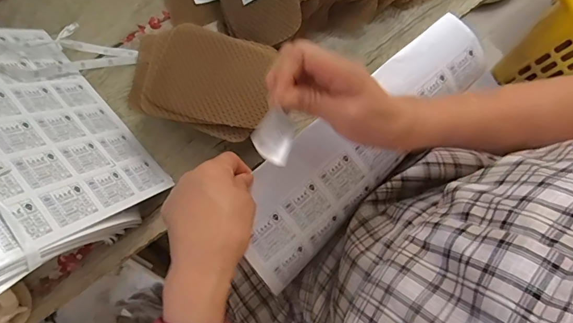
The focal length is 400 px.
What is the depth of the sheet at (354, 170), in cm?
40.9
